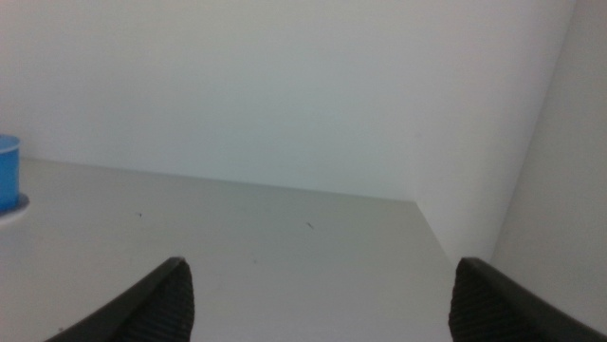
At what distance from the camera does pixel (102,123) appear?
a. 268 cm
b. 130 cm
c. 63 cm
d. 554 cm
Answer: c. 63 cm
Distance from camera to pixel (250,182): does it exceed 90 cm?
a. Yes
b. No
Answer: b. No
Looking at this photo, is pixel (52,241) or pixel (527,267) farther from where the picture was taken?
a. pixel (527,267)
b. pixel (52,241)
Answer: a. pixel (527,267)
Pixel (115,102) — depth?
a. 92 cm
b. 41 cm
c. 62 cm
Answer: c. 62 cm
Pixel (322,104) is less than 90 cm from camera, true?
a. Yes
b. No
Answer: a. Yes
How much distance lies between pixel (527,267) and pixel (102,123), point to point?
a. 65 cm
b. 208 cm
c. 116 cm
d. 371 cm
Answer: a. 65 cm
